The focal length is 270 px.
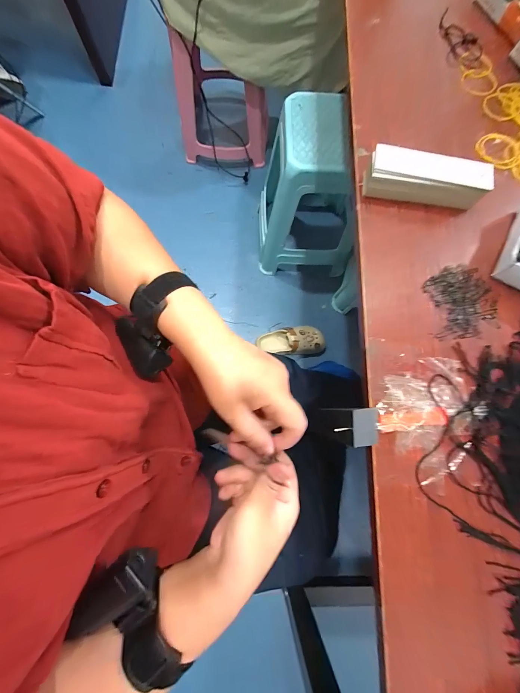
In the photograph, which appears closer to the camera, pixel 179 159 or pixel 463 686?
pixel 463 686

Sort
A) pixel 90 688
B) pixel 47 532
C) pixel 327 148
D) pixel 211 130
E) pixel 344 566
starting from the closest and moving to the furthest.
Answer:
pixel 47 532 < pixel 90 688 < pixel 327 148 < pixel 344 566 < pixel 211 130

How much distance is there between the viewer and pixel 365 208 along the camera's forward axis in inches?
12.32

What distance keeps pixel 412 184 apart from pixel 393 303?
132mm

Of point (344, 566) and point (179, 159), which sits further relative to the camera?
point (179, 159)

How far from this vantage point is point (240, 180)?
3.898 ft

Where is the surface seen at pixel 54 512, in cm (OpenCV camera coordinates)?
(-12.5, 10.1, 16.7)

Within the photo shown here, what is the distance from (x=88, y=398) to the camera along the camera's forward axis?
0.650 ft

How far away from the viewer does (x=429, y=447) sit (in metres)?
0.25

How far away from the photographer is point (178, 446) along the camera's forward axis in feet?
1.09

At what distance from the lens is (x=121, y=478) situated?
0.23 m

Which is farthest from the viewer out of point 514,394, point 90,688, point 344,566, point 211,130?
point 211,130

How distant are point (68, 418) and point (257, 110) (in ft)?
4.14

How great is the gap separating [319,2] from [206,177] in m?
0.68

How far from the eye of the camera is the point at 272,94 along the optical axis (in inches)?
46.47

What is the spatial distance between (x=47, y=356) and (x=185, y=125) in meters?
1.33

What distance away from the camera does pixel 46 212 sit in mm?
197

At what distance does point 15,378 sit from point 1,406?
17mm

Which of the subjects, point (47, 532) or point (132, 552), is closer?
point (47, 532)

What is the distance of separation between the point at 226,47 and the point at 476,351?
3.469ft

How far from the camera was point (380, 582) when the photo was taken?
22.4 centimetres

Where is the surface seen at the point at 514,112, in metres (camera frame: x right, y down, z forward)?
(0.331, -0.305, 0.357)

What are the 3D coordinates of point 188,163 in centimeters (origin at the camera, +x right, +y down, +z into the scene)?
(-31.6, -81.4, 122.0)
